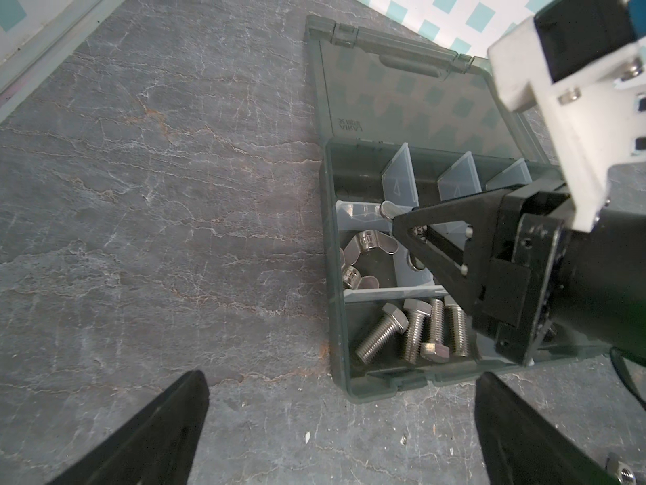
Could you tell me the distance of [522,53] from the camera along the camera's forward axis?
111mm

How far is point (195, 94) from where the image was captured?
27.7 centimetres

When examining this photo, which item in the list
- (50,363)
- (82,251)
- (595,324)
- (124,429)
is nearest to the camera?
(124,429)

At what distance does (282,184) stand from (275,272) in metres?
0.08

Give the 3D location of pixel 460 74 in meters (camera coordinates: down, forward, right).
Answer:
(-0.238, 0.392, 0.209)

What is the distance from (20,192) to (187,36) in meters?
0.21

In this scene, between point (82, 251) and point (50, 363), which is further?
point (82, 251)

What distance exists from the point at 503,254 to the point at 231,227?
0.20 metres

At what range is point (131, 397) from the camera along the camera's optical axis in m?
0.19

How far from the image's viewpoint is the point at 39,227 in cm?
21.1

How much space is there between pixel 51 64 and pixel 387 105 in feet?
1.10

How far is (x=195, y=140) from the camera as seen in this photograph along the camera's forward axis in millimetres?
261

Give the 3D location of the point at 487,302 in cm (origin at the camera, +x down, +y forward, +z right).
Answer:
(2.8, 13.1, 8.2)

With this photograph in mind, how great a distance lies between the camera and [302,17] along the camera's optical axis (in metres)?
0.35

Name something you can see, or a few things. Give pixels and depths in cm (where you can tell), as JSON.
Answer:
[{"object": "table", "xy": [112, 252], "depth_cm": 21.7}, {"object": "organizer box", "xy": [336, 335]}, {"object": "hinged-open lid", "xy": [384, 97], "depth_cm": 33.6}]

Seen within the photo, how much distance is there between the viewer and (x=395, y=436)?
8.76 inches

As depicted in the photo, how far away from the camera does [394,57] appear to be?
36.2 centimetres

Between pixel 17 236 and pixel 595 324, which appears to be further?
pixel 17 236
